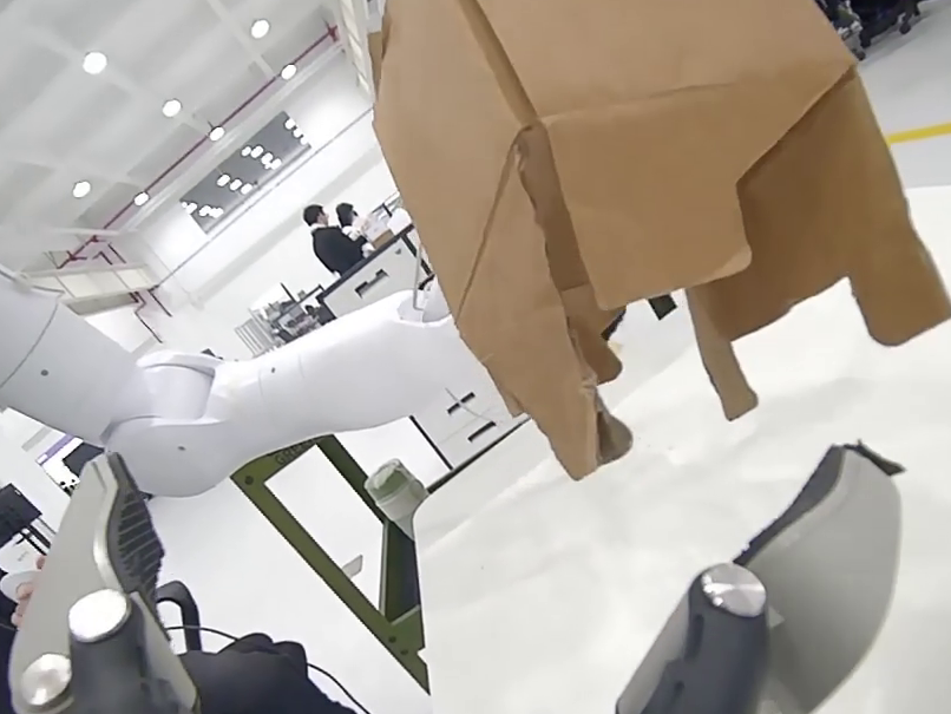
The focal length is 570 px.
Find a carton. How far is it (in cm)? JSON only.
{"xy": [599, 78], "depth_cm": 10.2}
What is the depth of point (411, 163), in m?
0.159
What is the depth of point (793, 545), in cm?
8.0
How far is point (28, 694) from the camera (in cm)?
7.4
